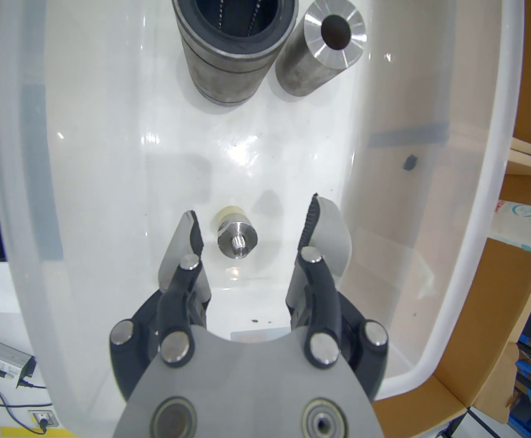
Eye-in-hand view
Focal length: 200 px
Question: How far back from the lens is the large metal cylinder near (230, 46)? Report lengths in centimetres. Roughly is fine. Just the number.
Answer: 8

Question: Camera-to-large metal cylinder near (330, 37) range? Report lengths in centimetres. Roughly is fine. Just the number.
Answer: 11

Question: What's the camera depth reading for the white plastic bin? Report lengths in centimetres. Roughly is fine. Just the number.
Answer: 13

